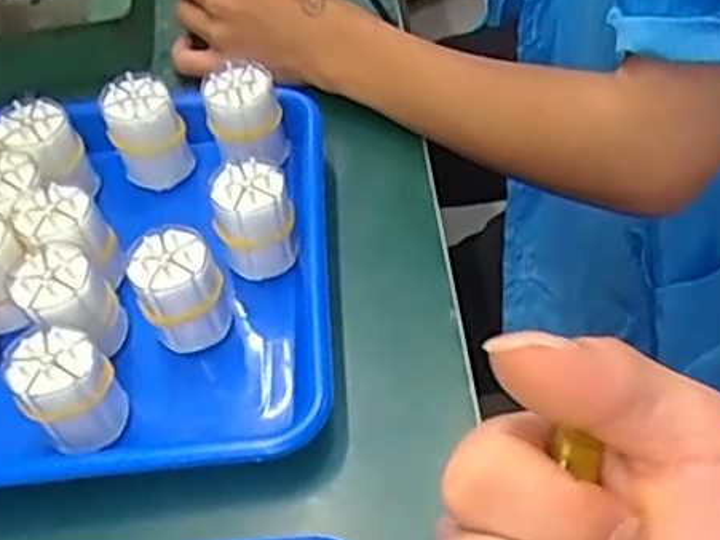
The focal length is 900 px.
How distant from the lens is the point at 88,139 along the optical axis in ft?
1.812

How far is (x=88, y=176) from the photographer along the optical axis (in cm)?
54.4

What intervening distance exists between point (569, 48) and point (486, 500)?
0.487 m

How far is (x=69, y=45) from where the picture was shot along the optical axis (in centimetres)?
60.3

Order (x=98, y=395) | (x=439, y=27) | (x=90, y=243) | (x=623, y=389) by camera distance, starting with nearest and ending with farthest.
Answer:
(x=623, y=389), (x=98, y=395), (x=90, y=243), (x=439, y=27)

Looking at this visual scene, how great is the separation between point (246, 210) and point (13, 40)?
9.47 inches

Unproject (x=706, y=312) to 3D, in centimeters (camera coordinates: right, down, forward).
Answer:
(26.4, 3.2, 66.1)

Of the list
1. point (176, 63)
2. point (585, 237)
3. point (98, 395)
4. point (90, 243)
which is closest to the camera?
point (98, 395)

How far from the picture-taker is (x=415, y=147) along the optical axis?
1.824 feet

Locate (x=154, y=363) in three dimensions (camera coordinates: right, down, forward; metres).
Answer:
(-0.105, 0.048, 0.474)

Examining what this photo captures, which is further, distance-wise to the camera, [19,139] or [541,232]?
[541,232]

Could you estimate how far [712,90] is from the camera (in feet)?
1.422

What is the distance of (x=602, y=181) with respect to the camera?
1.629ft

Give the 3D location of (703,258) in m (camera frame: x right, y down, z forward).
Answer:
(0.253, -0.009, 0.641)

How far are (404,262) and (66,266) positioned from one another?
17.7 centimetres

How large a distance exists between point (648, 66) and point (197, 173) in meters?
0.274

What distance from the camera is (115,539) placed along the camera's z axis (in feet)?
1.448

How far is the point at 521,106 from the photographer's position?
509 millimetres

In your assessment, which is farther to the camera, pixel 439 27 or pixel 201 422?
pixel 439 27

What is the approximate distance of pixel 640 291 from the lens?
685 mm

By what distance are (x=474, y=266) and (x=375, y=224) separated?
0.286 m

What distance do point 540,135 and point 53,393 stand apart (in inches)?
11.26

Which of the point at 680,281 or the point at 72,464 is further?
the point at 680,281
